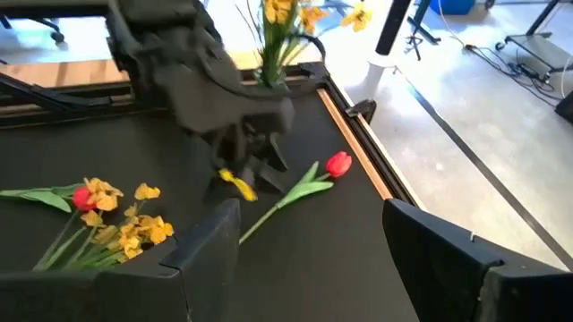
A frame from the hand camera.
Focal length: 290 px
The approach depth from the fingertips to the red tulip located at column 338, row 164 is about 36.6 cm.
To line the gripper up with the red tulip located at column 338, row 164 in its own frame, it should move 6.8 cm to the right and 12.4 cm down.
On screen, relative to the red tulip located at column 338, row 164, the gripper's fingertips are lower.
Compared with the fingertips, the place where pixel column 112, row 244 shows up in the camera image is lower.
